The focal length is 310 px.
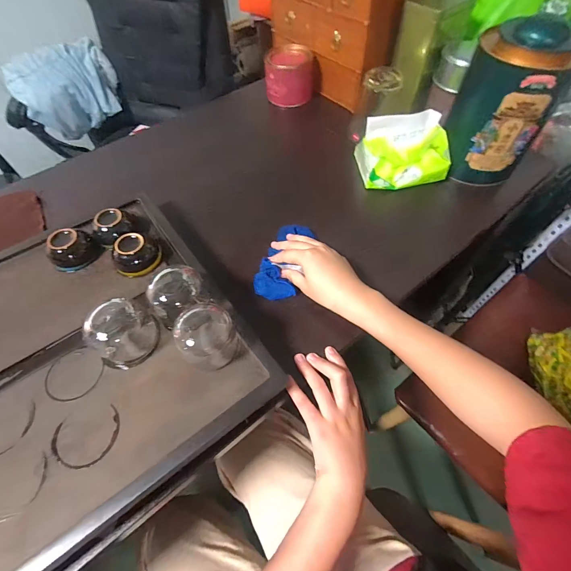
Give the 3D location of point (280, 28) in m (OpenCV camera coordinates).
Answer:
(-0.010, -0.540, 0.644)

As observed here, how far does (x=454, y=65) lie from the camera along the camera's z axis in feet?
1.63

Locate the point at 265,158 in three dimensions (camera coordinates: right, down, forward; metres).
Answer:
(-0.052, -0.322, 0.777)

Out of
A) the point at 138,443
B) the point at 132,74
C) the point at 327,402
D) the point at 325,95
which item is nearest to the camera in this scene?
the point at 138,443

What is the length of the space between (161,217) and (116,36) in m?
0.96

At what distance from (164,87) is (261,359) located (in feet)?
3.74

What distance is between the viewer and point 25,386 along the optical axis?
12.46 inches

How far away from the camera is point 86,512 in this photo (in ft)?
0.84

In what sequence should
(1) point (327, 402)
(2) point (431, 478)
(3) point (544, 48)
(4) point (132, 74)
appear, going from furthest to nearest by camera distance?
(4) point (132, 74) → (2) point (431, 478) → (3) point (544, 48) → (1) point (327, 402)

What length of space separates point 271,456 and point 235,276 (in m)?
0.28

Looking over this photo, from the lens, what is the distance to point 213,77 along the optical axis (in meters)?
1.01

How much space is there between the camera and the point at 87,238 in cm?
39.9

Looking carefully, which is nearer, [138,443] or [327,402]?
[138,443]

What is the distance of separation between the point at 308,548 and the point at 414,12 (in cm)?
73.4

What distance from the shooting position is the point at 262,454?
479 millimetres

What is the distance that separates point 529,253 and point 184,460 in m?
0.98

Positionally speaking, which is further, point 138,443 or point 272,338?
point 272,338

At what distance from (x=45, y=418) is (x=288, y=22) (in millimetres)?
776

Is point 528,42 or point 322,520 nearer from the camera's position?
point 322,520

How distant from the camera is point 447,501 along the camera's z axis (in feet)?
2.77

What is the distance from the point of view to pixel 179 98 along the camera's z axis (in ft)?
3.53

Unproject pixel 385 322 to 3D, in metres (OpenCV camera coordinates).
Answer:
(0.111, 0.041, 0.342)

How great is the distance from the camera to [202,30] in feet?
3.03
